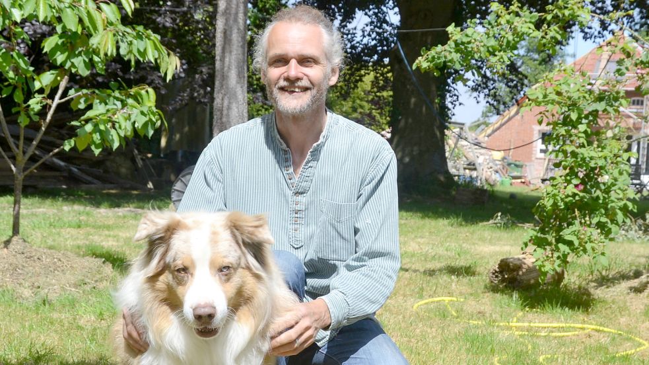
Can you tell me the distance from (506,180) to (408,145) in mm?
17062

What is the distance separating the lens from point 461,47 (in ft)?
23.6

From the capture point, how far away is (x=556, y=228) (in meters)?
6.24

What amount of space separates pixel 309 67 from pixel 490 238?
836 cm

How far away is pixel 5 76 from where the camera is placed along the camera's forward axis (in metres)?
6.12

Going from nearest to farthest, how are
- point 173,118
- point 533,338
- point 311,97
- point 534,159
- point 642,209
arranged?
point 311,97
point 533,338
point 642,209
point 173,118
point 534,159

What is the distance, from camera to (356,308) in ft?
9.70

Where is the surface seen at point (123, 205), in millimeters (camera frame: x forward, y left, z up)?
(13266, 4094, -465)

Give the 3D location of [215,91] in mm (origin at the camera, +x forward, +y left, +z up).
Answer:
(9273, 1553, 1294)

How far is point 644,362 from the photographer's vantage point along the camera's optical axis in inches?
194

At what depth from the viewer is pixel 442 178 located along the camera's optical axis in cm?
1828

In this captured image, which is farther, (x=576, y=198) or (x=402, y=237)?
(x=402, y=237)

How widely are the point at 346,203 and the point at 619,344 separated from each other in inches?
134

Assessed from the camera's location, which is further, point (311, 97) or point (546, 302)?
point (546, 302)

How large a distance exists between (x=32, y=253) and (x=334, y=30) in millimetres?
4465

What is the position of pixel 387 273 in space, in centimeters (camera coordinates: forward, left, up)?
(311, -30, -43)

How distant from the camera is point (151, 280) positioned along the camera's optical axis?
2586 mm

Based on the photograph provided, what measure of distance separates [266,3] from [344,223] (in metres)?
15.6

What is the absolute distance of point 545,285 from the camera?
696 cm

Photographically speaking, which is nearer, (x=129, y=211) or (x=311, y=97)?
(x=311, y=97)

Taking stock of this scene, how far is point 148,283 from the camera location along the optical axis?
8.51 feet

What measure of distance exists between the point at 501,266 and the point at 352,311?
463 cm

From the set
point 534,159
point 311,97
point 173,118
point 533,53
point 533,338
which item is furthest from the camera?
point 533,53
